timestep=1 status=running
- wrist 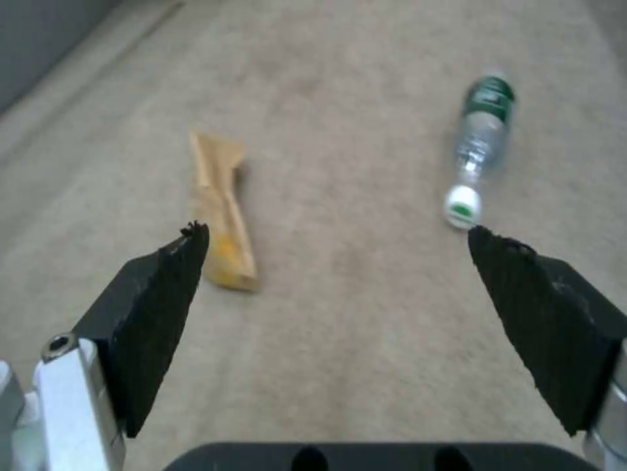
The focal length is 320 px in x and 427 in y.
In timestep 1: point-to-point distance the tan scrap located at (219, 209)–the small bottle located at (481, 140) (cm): 30
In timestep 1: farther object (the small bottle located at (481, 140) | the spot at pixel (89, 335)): small bottle located at (481, 140)
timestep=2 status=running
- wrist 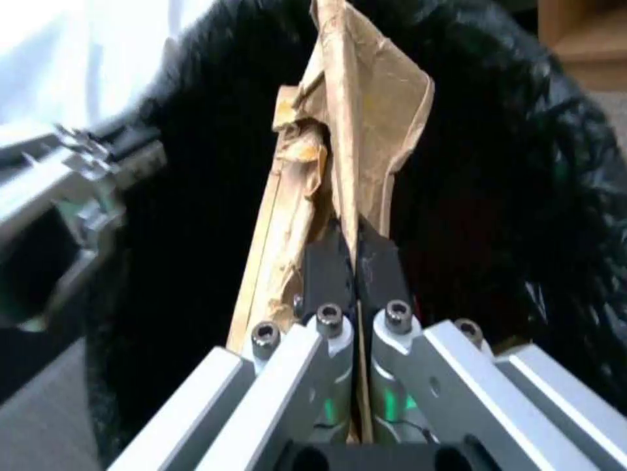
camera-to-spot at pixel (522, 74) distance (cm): 13
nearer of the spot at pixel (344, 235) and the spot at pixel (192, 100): spot at pixel (344, 235)
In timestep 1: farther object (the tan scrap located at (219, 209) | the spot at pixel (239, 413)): tan scrap located at (219, 209)
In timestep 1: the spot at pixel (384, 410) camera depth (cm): 27
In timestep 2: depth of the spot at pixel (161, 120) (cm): 18
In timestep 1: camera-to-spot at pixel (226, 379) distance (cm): 30
